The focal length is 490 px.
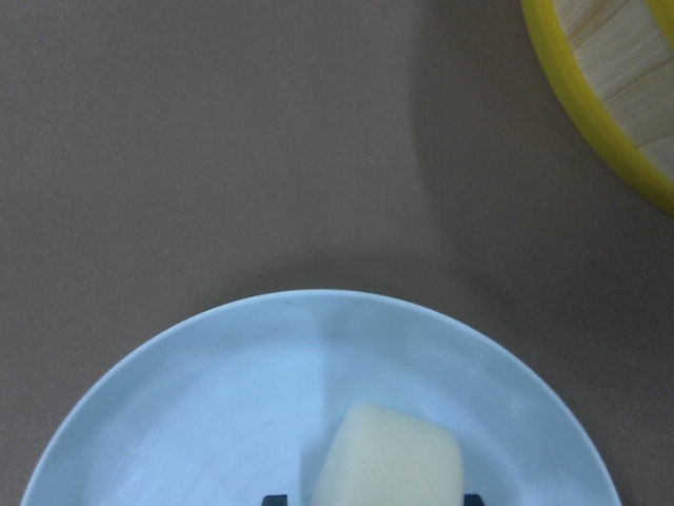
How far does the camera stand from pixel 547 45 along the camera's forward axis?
0.157 metres

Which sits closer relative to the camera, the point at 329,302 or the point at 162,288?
the point at 329,302

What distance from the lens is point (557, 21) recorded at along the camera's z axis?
0.149 metres

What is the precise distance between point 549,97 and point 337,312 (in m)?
0.104

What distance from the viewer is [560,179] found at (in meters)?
0.168

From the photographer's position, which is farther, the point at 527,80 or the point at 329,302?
the point at 527,80

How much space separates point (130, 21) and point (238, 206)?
7.5 cm

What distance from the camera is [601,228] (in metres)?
0.167

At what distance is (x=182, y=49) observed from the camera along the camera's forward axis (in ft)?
0.559

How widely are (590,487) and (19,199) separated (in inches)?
8.18

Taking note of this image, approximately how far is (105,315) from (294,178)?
80 millimetres

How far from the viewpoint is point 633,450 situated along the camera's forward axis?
165 mm

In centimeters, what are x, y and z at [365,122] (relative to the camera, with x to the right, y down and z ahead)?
(1.0, -4.6, 16.9)

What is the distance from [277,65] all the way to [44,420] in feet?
0.480

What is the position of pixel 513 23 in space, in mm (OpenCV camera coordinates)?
(61, -81, 170)

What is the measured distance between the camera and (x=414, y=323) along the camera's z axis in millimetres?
148

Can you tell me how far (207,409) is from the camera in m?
0.160

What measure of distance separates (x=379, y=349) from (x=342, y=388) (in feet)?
0.059

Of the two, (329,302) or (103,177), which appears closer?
(329,302)

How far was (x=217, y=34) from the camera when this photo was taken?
0.170m

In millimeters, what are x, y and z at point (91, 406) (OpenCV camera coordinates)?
(-73, 45, 145)
